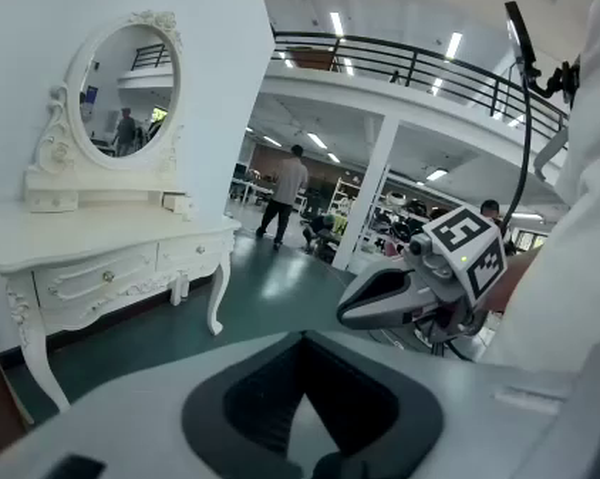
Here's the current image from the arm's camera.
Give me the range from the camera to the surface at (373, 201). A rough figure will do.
~3.2 meters

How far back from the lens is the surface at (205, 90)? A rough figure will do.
~1.0 meters

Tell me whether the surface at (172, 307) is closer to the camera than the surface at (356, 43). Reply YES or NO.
YES

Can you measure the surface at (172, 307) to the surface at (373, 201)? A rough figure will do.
~2.9 meters

